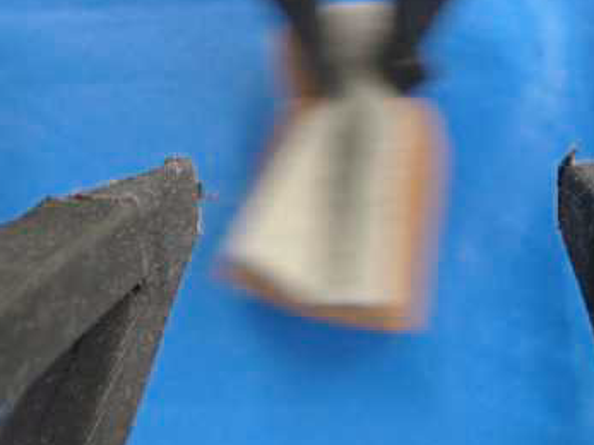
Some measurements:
Compared with pixel (293, 249), is pixel (540, 62) farther from the camera? (Y/N)
=> Y
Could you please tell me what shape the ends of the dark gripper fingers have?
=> They taper to a narrow point.
Guess how far pixel (375, 141) is from the lens.
=> Roughly 27.9cm
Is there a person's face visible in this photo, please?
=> No, there is no face visible in the photo.
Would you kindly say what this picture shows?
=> A blurry cream and orange-brown object, with dark prongs at its top, is seen over a bright blue surface between two dark gripper fingers.
How far from the camera would you say the spot seen at (341, 206) is?
=> Roughly 28.5cm
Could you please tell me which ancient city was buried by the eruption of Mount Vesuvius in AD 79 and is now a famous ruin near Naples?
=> Pompeii
